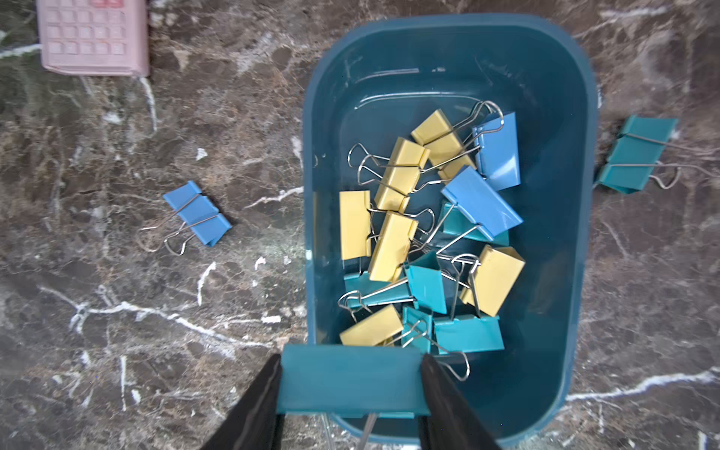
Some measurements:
Query: Horizontally in the camera view, the space between the teal clip near (x=468, y=333) and the pink calculator near (x=93, y=33) lies on which side of the pink calculator near (x=93, y=33), right or left?
Result: right
Query: From the camera's view, would pushing the teal clip near (x=468, y=333) on its left side make it slide toward the pink calculator near (x=93, y=33)?
Result: no
